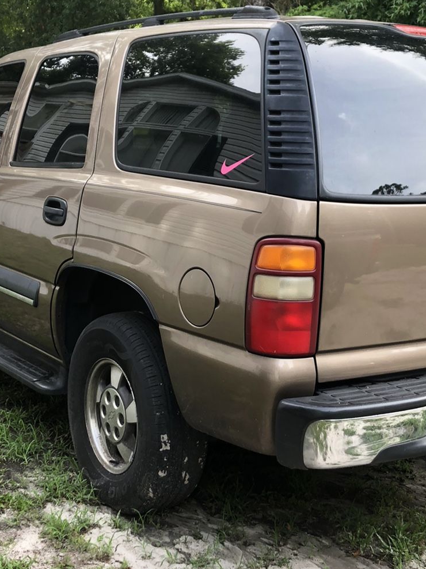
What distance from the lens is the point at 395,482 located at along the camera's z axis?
401 centimetres

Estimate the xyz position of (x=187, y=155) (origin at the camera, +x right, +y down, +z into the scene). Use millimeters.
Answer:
(-95, -476, 3123)

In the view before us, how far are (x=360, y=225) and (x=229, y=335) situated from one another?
1.83ft

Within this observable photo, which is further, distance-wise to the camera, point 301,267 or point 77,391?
point 77,391

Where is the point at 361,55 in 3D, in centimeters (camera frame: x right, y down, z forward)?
(53, -81, 297)

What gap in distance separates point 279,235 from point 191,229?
42 centimetres

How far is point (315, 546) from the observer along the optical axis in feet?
11.0

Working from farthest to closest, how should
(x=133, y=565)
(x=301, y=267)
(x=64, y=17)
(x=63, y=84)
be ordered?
(x=64, y=17) > (x=63, y=84) > (x=133, y=565) > (x=301, y=267)

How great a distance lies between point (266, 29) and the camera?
2935mm

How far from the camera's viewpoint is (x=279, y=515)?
3609 millimetres

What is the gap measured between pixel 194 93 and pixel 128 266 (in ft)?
2.30

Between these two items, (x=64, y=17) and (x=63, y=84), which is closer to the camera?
(x=63, y=84)

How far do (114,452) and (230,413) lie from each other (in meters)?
0.94

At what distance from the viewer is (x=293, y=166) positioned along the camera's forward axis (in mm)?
2693

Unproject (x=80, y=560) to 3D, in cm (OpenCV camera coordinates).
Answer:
(-49, 103, 314)

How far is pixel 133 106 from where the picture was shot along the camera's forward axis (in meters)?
3.51

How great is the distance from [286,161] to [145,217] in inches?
27.8

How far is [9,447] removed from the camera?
4101 mm

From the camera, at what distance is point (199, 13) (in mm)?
3511

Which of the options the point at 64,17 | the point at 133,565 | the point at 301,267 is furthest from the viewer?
the point at 64,17

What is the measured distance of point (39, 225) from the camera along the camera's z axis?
390 cm

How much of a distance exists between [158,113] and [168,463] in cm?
137

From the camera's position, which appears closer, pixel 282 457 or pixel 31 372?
pixel 282 457
